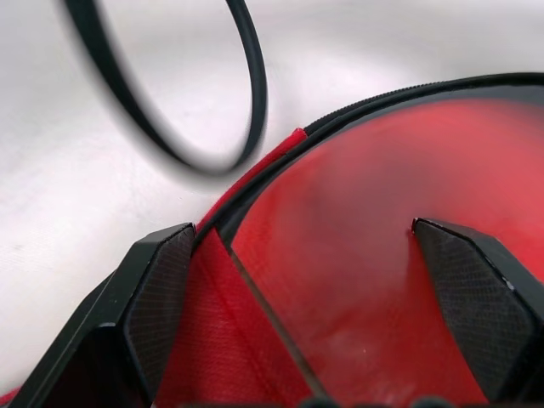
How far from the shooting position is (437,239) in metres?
0.088

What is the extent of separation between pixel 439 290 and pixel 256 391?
53mm

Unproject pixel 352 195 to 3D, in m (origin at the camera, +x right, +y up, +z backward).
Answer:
(0.027, 0.003, -0.108)

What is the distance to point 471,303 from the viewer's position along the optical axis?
0.075 meters

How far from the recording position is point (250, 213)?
0.342ft

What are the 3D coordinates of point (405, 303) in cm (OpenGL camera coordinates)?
(3.8, -2.8, -9.3)

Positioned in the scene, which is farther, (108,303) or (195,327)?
(195,327)

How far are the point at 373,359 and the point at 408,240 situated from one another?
3.7 centimetres

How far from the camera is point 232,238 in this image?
0.100 meters

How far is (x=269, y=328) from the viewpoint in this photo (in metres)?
0.087

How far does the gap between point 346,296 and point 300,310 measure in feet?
0.046

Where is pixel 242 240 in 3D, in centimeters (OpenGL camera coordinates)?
(-0.7, -1.1, -10.0)

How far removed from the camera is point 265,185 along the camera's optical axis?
11.0 cm

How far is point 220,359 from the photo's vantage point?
84 millimetres

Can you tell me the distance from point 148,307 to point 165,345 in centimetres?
1.3

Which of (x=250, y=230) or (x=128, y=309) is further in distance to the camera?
(x=250, y=230)

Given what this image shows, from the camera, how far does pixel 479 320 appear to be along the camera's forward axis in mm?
72

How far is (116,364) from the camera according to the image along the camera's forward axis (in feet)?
0.202

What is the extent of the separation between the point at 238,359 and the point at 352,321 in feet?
0.104

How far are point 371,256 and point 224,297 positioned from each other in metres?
0.045
